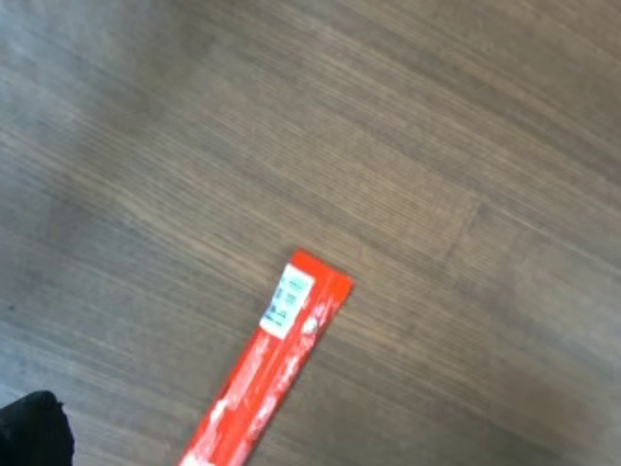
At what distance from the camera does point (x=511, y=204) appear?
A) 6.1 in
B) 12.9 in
B)
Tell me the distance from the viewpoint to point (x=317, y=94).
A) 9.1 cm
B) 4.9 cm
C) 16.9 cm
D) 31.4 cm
D)
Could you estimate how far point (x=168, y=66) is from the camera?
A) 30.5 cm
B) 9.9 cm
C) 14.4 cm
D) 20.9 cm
A)
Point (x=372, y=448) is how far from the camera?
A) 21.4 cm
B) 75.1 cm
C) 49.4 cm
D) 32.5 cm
D)
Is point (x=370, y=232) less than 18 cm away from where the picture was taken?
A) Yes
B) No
B)
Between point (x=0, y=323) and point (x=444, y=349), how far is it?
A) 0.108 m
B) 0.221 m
B)
